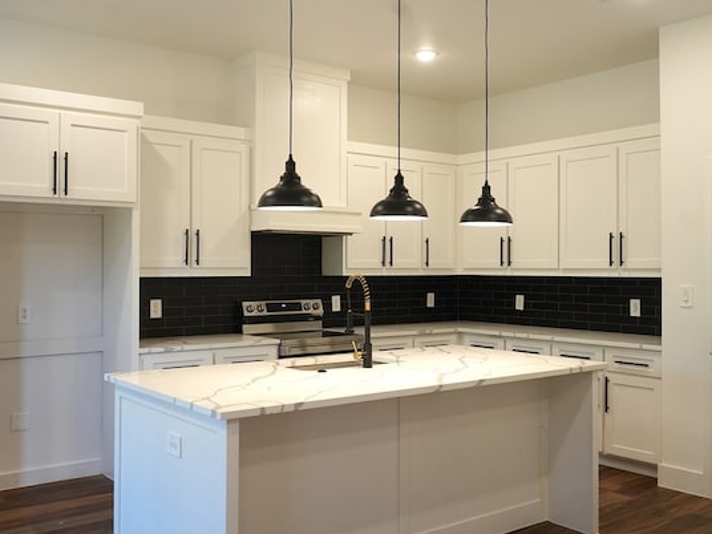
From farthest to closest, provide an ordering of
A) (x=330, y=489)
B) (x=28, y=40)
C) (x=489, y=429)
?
(x=28, y=40)
(x=489, y=429)
(x=330, y=489)

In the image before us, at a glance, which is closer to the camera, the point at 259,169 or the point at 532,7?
the point at 532,7

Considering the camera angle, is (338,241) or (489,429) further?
(338,241)

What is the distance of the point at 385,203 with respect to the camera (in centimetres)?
376

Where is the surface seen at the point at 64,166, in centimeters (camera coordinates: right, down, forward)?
(-166, -57, 428)

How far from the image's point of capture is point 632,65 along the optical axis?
5593mm

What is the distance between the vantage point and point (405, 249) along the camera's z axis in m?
6.17

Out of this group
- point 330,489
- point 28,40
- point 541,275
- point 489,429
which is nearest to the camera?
point 330,489

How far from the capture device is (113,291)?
15.9ft

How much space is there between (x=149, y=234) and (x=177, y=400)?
2.23 metres

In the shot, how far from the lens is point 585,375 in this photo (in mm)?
3980

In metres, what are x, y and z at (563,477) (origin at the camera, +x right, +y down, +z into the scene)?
(1.12, 1.13, 4.05)

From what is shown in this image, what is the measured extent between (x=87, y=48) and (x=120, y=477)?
292cm

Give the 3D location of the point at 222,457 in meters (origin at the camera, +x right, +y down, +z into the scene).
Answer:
(-0.47, 0.68, 2.68)

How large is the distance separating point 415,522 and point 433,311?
11.3ft

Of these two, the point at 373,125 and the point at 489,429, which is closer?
the point at 489,429

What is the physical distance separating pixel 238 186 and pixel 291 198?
192cm

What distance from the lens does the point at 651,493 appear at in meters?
4.63

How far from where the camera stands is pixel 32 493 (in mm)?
4551

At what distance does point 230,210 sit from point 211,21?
1.26 metres

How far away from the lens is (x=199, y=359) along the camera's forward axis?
4.78 m

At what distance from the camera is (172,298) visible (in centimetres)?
530

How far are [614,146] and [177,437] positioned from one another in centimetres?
373
